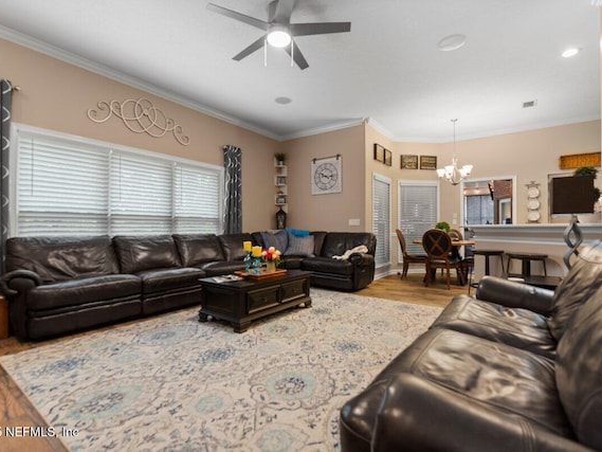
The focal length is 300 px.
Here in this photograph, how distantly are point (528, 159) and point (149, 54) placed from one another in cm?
668

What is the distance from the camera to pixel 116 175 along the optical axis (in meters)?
3.99

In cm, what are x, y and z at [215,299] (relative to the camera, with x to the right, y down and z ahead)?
(-88, 75, 304)

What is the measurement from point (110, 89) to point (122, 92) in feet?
0.47

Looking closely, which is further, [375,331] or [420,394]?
[375,331]

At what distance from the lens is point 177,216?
4.71 meters

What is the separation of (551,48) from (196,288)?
16.3 feet

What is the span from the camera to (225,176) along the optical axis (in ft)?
17.4

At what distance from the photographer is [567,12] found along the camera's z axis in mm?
2760

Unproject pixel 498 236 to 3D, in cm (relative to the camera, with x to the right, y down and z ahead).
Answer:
(264, 14, 395)

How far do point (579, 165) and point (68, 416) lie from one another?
7608 mm

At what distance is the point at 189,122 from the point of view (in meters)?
4.82

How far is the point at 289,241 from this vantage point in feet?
18.1

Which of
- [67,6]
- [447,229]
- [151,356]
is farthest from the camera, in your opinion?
[447,229]

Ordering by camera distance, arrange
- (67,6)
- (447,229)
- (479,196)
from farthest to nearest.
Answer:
1. (479,196)
2. (447,229)
3. (67,6)

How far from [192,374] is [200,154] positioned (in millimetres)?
3825

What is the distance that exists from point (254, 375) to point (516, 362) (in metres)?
1.52

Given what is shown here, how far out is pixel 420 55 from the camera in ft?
11.4

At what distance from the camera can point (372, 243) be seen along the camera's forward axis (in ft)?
16.8

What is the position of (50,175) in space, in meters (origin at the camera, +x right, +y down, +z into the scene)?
(-2.91, -0.59, 3.42)

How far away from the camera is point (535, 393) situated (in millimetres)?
926

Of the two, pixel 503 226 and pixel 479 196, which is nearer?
pixel 503 226
